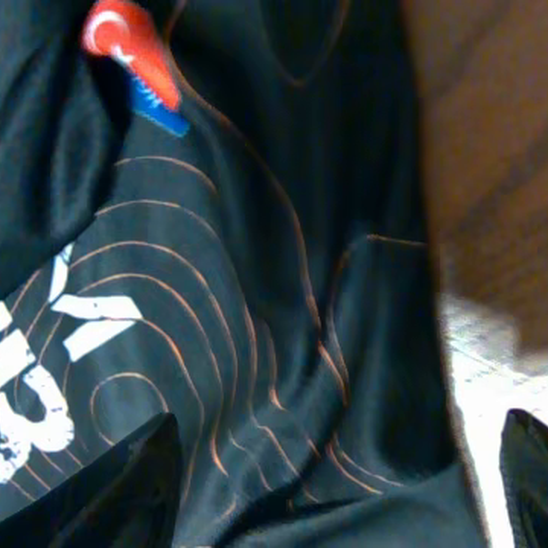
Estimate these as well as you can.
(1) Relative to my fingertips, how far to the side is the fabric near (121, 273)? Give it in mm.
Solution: Estimate: 60 mm left.
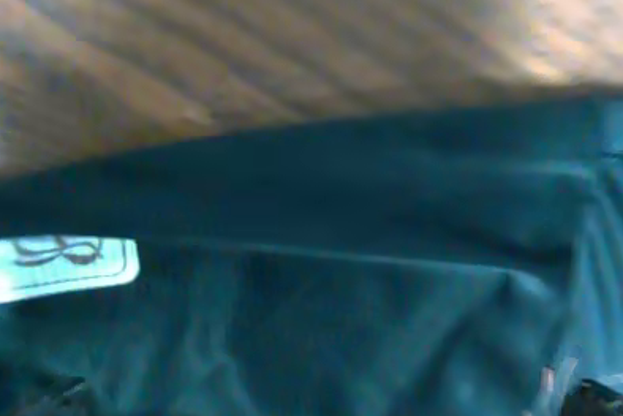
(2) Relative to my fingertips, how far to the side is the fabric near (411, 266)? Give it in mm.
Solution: Estimate: 26 mm right.
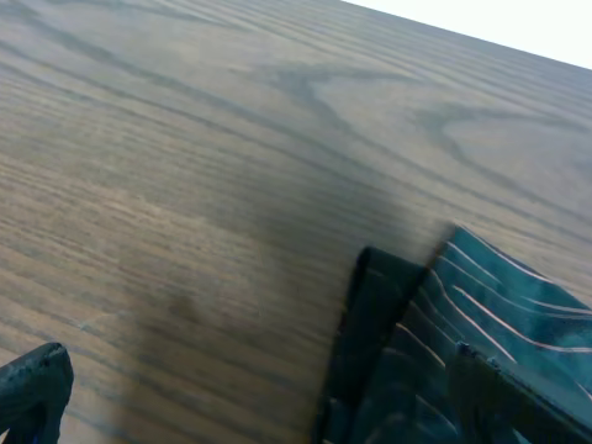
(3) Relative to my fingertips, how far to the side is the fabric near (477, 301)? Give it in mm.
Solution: Estimate: 98 mm right.
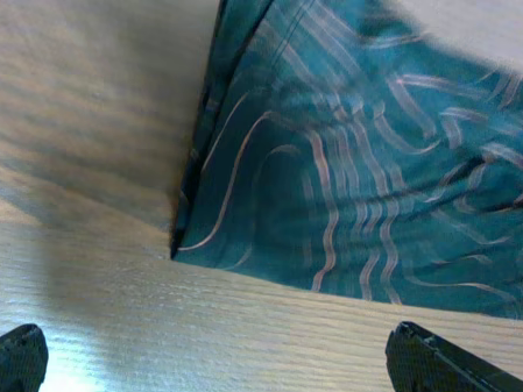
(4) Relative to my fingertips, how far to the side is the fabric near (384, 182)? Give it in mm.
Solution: Estimate: 92 mm right.
